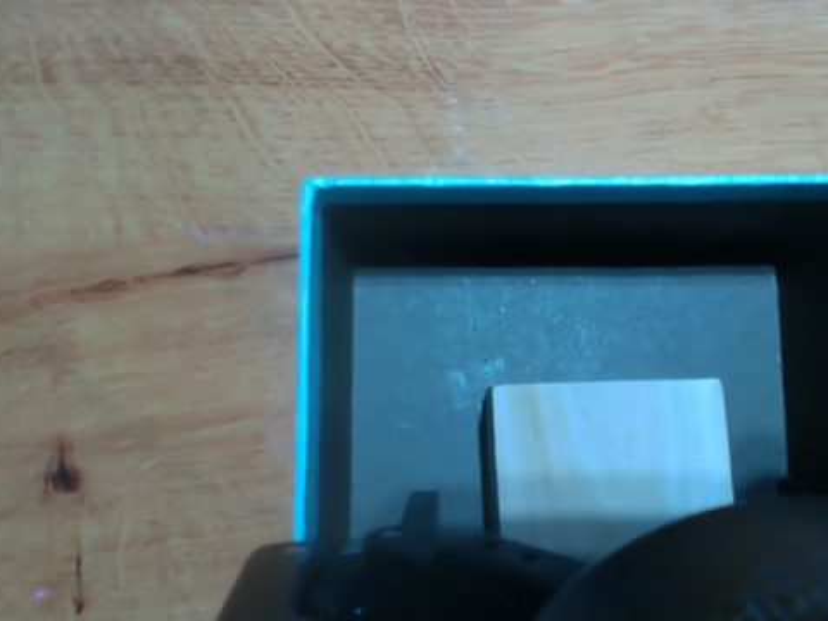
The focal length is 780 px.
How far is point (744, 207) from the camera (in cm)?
20.8
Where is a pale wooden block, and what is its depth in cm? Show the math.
Pixel: (613, 447)
Edge pixels: (496, 473), (728, 464)
Apparent span = √((728 − 496)² + (473 − 464)²) = 232 px
Actual span ≈ 5.7 cm
Distance = focal length × actual span ÷ apparent span = 780 × 5.7 ÷ 232 = 19.2 cm
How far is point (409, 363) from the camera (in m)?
0.26
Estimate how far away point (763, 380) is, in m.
0.26
